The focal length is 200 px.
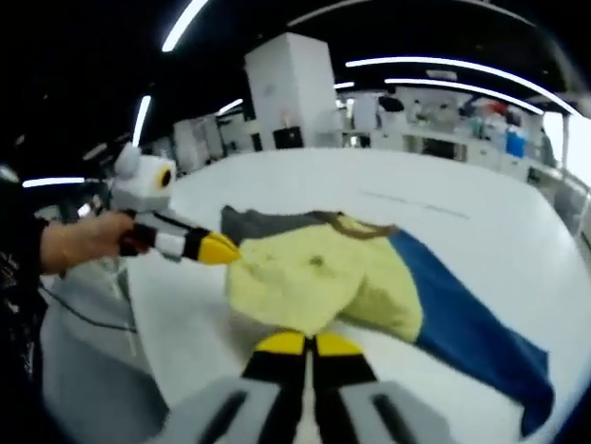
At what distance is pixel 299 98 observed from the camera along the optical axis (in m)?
2.44

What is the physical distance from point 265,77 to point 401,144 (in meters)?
2.30

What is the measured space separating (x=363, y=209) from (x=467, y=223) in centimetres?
22.9

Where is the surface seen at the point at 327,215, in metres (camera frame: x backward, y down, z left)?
(-0.398, -0.014, -0.064)

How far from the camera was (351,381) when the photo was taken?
2.15 inches

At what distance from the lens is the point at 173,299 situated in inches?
11.24

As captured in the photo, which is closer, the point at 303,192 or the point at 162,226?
the point at 162,226

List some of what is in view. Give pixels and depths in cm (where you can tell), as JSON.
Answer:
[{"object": "garment", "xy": [316, 278]}, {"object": "white pillar", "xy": [293, 87], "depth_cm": 240.3}, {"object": "blue sleeve", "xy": [467, 325], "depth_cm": 14.0}]

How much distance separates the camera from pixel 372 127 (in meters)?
2.10

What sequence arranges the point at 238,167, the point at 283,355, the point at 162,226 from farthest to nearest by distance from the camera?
1. the point at 238,167
2. the point at 162,226
3. the point at 283,355

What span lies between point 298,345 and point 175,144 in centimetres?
601.2

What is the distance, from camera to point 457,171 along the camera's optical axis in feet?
1.66

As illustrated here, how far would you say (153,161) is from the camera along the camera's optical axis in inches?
7.29

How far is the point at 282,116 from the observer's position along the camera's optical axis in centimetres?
271.4

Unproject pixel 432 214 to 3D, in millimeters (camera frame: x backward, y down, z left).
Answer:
(-336, -21, -277)

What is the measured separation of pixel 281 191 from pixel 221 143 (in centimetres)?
561.8

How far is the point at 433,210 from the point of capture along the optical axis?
348 mm

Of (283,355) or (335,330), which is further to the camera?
(335,330)
